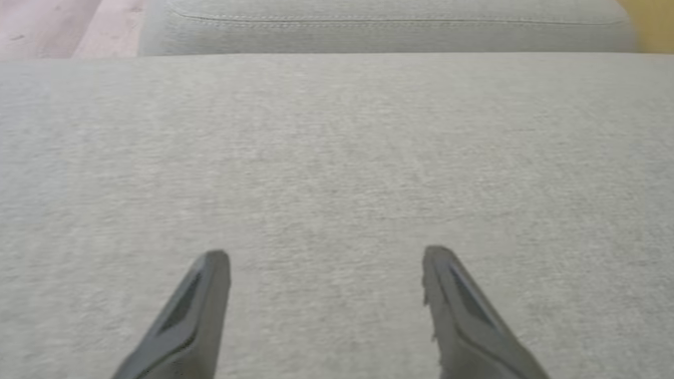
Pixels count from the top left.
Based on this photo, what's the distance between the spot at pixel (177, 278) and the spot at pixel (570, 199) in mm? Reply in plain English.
roughly 157 mm

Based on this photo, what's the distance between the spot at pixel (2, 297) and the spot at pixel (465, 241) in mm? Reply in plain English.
roughly 158 mm

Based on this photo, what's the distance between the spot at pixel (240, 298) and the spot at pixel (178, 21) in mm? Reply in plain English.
roughly 398 mm

